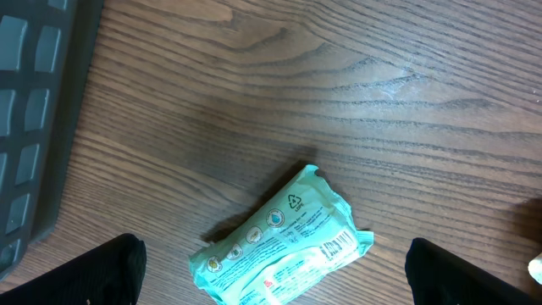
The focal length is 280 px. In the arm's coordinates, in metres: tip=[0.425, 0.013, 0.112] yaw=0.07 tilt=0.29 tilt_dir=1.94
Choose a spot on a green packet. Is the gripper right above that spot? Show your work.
Green packet: pixel (298, 240)
Spot straight below the gripper: (285, 169)
Gap right in the picture ≈ 0.012 m
Gap up in the picture ≈ -0.045 m
Picture right, in the arm's axes = (cos(yaw), sin(yaw)) = (cos(0.07), sin(0.07)) = (0.998, 0.070)
Picture up, in the arm's axes = (-sin(yaw), cos(yaw)) = (-0.070, 0.998)
Move = gap right × picture right + gap up × picture up = 0.012 × (0.998, 0.070) + (-0.045) × (-0.070, 0.998) = (0.015, -0.044) m
New position = tip + move = (0.425, 0.013) + (0.015, -0.044) = (0.440, -0.031) m
Length of the move = √(0.015² + (-0.044)²) = 0.046 m
Lined up (within 0.02 m)? 0.046 ≥ 0.02, so no
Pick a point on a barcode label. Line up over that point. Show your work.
Barcode label: pixel (340, 246)
Spot straight below the gripper: (285, 169)
Gap right in the picture ≈ 0.042 m
Gap up in the picture ≈ -0.051 m
Picture right, in the arm's axes = (cos(yaw), sin(yaw)) = (cos(0.07), sin(0.07)) = (0.998, 0.070)
Picture up, in the arm's axes = (-sin(yaw), cos(yaw)) = (-0.070, 0.998)
Move = gap right × picture right + gap up × picture up = 0.042 × (0.998, 0.070) + (-0.051) × (-0.070, 0.998) = (0.045, -0.048) m
New position = tip + move = (0.425, 0.013) + (0.045, -0.048) = (0.470, -0.035) m
Length of the move = √(0.045² + (-0.048)²) = 0.066 m
Lined up to begin with (within 0.02 m)? 0.066 ≥ 0.02, so no
